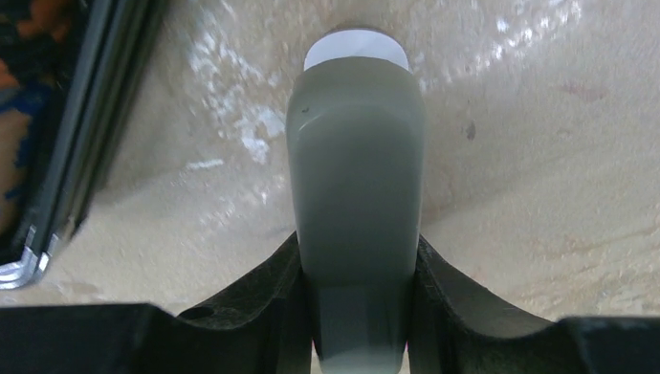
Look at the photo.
[request] What's the depth of pixel (611, 213) in this frame?
[reply] 5.7 inches
[request] camera to pixel (186, 15) distance pls
[reply] 4.7 inches
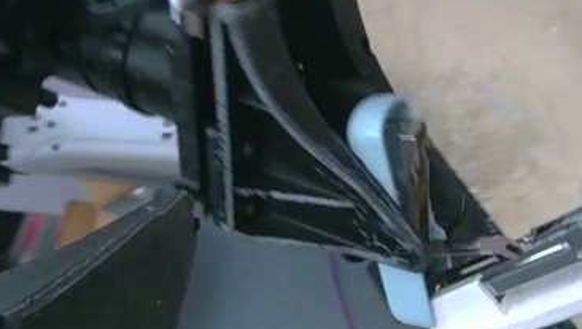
[request] What's the depth of pixel (390, 21) in this frame?
[reply] 26.7 inches
[request] camera to pixel (481, 81) distance pls
[reply] 22.1 inches
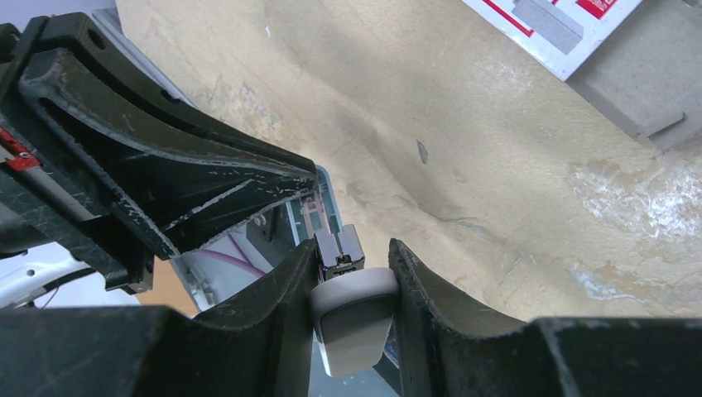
[request] What's the depth of pixel (456, 54) in this frame?
[reply] 6.8 inches
[request] camera to pixel (576, 175) distance pls
[reply] 6.3 inches
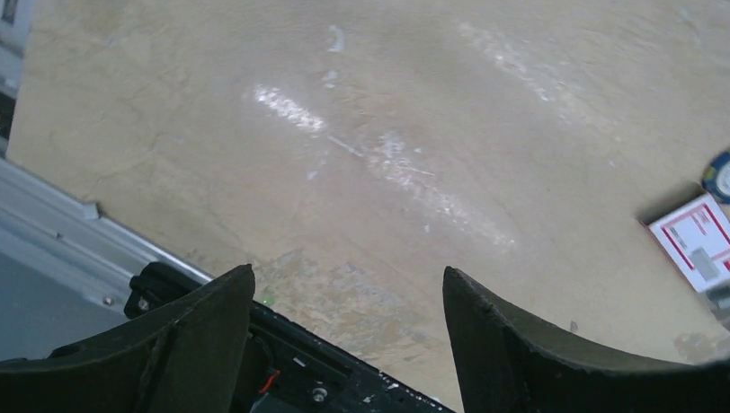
[request] What's the depth of pixel (215, 33) in this frame?
[reply] 9.2 inches
[request] camera to pixel (258, 83) distance pls
[reply] 9.6 inches
